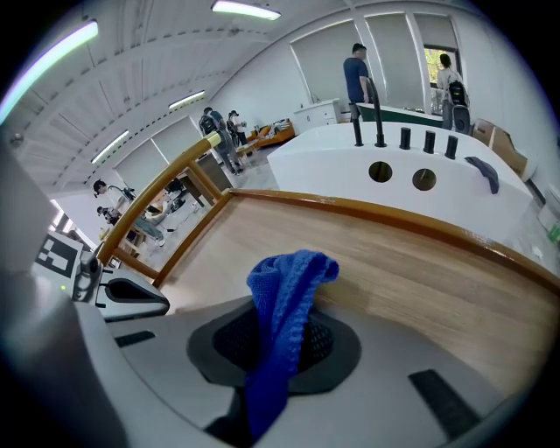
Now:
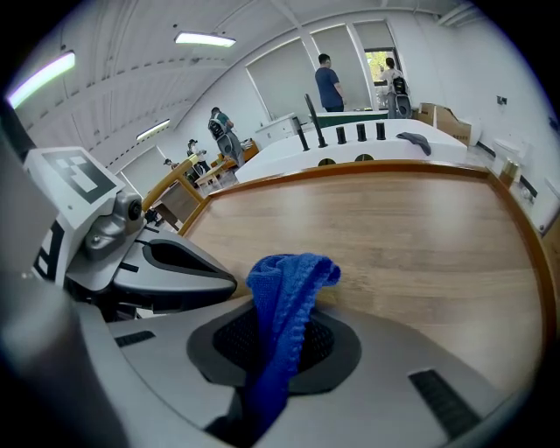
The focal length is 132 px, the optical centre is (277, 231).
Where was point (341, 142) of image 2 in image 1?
[404, 146]
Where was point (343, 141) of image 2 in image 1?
[406, 146]
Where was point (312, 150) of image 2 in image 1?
[366, 148]
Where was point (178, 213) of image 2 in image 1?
[201, 189]
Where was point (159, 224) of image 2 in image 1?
[183, 194]
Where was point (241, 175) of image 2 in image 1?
[274, 160]
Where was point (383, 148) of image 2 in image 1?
[449, 169]
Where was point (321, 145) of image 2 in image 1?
[378, 144]
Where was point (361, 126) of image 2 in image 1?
[431, 135]
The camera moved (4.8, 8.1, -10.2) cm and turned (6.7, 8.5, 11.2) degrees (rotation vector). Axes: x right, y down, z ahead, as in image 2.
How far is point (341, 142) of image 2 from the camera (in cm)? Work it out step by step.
In image 1: (404, 146)
Lens distortion: too large to triangulate
Estimated depth: about 57.0 cm
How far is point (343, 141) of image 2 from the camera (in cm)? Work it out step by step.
In image 1: (406, 146)
Lens distortion: too large to triangulate
Estimated depth: about 56.5 cm
